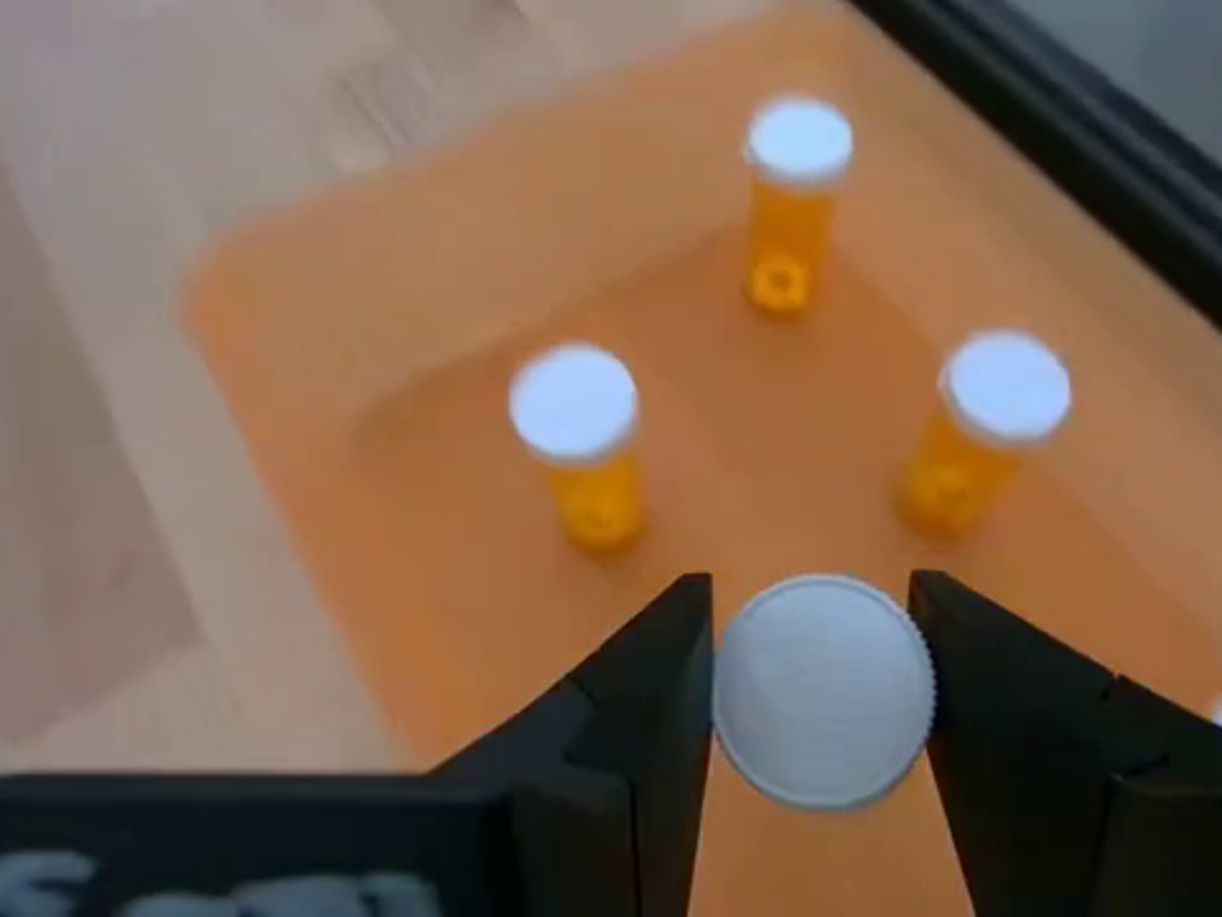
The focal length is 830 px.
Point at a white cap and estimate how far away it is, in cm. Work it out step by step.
Location: (821, 689)
Opposite edges: (823, 576), (823, 808)
Apparent span = 808 − 576 = 232 px
True span ≈ 2.5 cm
Depth = focal length × true span ÷ apparent span = 830 × 2.5 ÷ 232 = 8.9 cm
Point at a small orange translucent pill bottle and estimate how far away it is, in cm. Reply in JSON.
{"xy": [574, 396], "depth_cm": 16.9}
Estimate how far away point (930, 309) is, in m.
0.259
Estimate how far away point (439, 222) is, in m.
0.270
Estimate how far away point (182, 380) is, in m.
0.240
